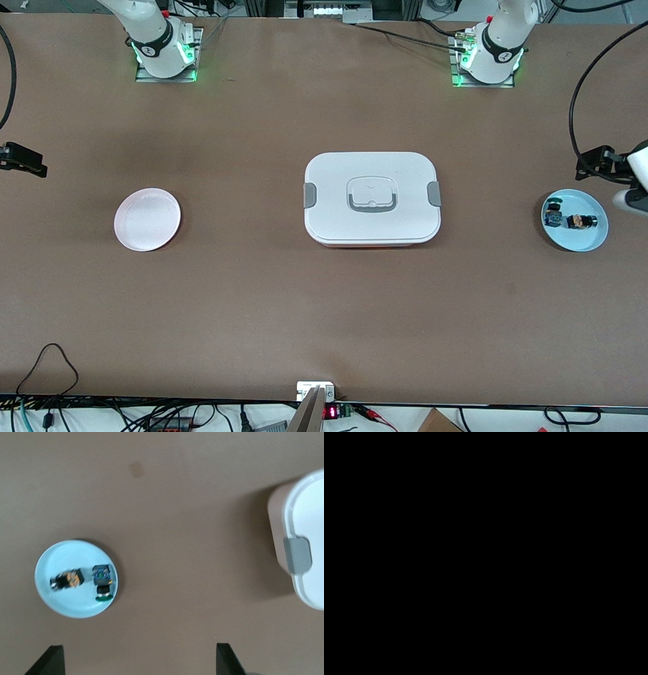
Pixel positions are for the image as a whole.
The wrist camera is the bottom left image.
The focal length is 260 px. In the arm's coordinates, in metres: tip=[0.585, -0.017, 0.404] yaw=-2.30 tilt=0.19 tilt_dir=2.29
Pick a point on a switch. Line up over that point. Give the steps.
Switch: at (69, 580)
Spot straight below the gripper: (157, 528)
Error right in the picture ~ -0.192 m
Error up in the picture ~ -0.107 m
Picture right, in the arm's axes = (cos(yaw), sin(yaw)) = (cos(-2.30), sin(-2.30)) = (-0.666, -0.746)
Picture up, in the arm's axes = (-sin(yaw), cos(yaw)) = (0.746, -0.666)
Move = error right * picture right + error up * picture up = -0.192 * (-0.666, -0.746) + (-0.107) * (0.746, -0.666) = (0.048, 0.214) m
New position = tip + move = (0.585, -0.017) + (0.048, 0.214) = (0.633, 0.197) m
Length of the move = sqrt(0.048**2 + 0.214**2) = 0.219 m
Lined up to begin with (within 0.02 m)? 0.219 >= 0.02, so no
